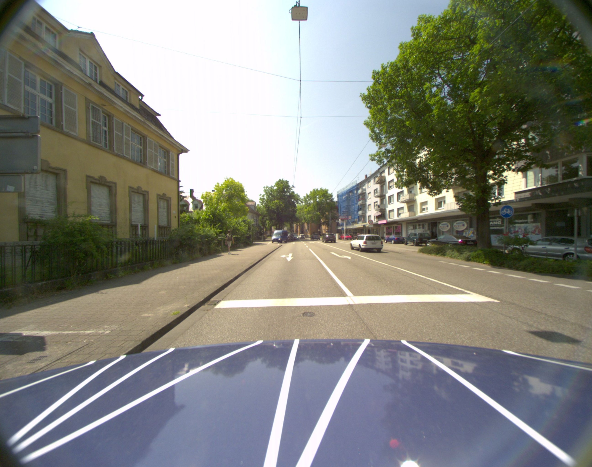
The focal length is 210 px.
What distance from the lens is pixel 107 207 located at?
11242mm

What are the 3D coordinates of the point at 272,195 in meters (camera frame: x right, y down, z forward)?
(-6.53, -10.57, 54.61)

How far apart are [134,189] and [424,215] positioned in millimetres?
32199

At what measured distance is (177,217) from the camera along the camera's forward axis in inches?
675

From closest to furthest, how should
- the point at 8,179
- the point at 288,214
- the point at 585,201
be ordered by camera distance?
the point at 8,179
the point at 585,201
the point at 288,214

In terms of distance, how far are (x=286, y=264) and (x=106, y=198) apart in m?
10.4

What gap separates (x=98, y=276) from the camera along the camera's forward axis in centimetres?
681

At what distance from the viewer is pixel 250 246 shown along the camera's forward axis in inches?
1074

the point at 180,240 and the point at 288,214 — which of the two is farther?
the point at 288,214

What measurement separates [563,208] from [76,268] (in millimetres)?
25026

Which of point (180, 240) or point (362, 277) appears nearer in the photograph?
point (362, 277)

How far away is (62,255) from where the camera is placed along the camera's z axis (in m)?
5.80

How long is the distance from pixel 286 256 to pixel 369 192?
42.5 metres

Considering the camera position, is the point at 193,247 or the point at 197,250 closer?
the point at 193,247

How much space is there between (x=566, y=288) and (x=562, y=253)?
6376mm

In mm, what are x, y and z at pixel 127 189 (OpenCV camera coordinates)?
(-10077, -2759, 12366)

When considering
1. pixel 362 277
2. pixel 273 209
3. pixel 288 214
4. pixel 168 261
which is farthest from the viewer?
pixel 288 214

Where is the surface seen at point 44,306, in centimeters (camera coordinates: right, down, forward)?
(-588, 165, 484)

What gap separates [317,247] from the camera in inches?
1048

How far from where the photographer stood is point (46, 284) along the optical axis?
5382 millimetres

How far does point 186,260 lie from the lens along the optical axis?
11427 mm

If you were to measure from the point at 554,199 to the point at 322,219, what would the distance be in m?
64.2

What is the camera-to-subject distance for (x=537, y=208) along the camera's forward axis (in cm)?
1415
